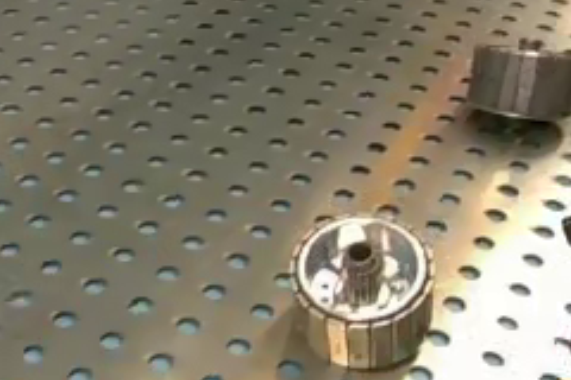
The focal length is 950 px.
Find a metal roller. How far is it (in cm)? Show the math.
Location: (522, 81)
Opposite edges: (520, 118), (530, 40)
Size in pixels = sqrt((530 - 520)^2 + (118 - 40)^2) = 79 px
True size ≈ 2.6 cm
Distance = focal length * true size / size in pixels = 950 * 2.6 / 79 = 31.3 cm
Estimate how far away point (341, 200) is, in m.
0.292
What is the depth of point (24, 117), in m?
0.316
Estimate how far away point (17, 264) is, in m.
0.264
